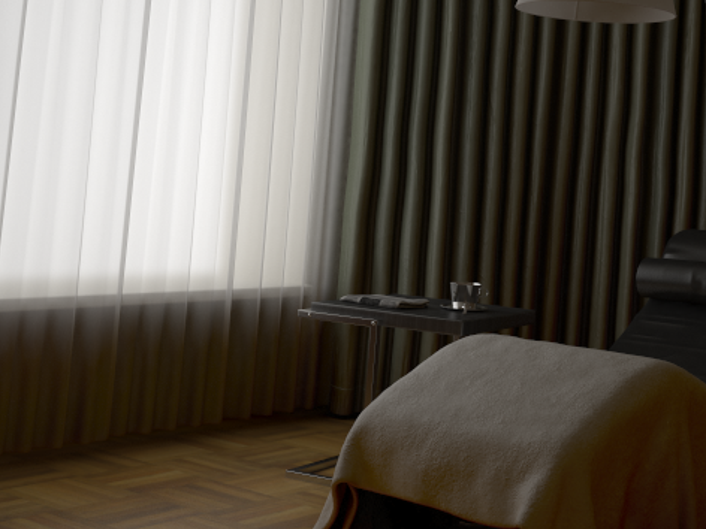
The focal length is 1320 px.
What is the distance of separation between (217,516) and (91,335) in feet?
2.79

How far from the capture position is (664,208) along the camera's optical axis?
502 centimetres

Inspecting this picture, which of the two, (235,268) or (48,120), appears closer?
(48,120)

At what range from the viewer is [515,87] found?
4969 millimetres

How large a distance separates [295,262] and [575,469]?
2139 mm

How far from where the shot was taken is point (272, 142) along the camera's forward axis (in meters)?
4.75

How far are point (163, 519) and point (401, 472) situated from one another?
0.76 meters

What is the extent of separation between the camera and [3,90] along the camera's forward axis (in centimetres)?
386

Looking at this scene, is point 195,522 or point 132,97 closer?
point 195,522

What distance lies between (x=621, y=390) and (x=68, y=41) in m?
1.99

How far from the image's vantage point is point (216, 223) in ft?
14.8

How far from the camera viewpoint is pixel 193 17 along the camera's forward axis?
439 cm

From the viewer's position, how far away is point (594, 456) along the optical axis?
295 centimetres

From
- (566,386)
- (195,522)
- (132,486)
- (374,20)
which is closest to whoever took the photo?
(566,386)

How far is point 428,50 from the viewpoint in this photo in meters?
4.90

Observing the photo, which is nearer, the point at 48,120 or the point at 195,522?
the point at 195,522

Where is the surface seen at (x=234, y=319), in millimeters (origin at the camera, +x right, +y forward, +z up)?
(-404, 4717, -181)

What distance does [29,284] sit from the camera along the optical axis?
406 centimetres

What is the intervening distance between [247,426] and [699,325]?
165 centimetres

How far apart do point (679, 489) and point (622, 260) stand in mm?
1940

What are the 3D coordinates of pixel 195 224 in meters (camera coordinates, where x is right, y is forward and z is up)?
(-0.52, 4.52, 0.14)

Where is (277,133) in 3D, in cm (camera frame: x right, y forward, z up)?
(-27, 476, 47)

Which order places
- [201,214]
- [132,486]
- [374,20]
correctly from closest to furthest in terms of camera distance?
[132,486] < [201,214] < [374,20]
